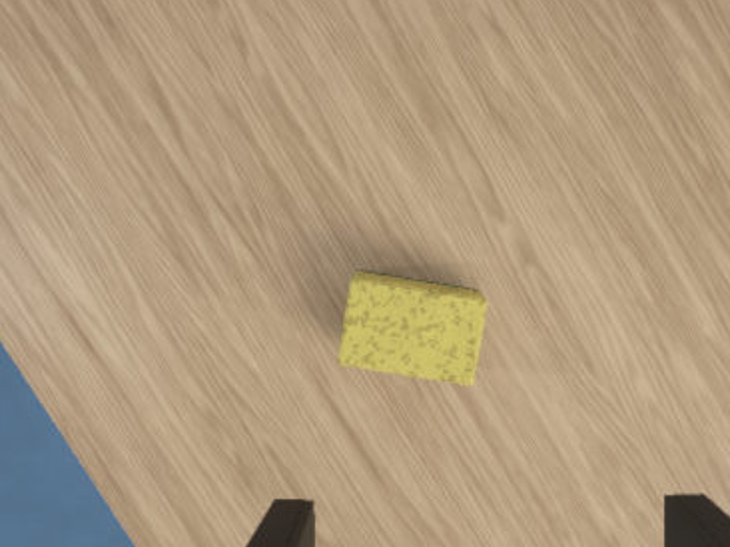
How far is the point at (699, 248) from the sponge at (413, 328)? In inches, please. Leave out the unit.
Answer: 8.0
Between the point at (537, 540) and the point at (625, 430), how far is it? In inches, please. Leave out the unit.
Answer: 3.9
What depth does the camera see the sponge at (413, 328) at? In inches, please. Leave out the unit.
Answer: 14.8
